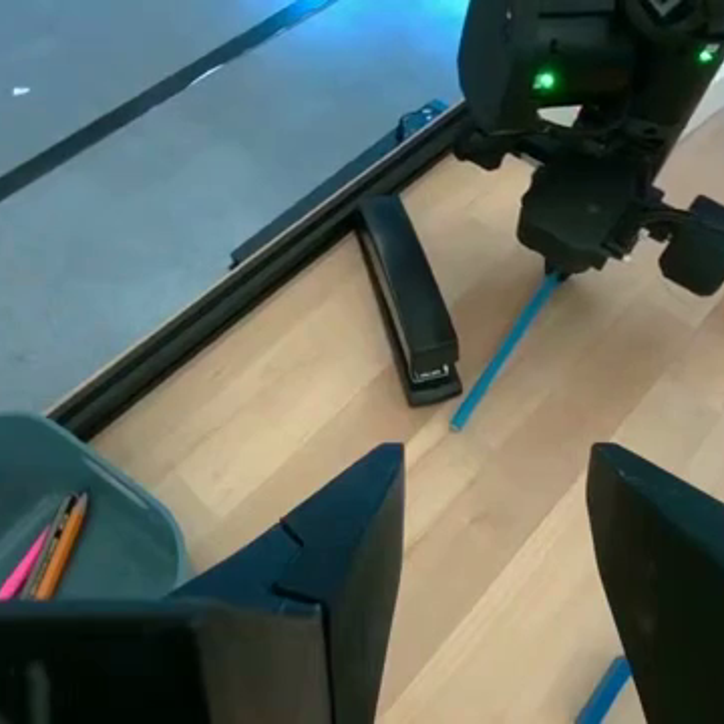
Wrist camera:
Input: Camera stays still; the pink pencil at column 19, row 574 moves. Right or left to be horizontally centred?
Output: right
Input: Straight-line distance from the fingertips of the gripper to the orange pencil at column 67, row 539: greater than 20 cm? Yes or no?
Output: yes
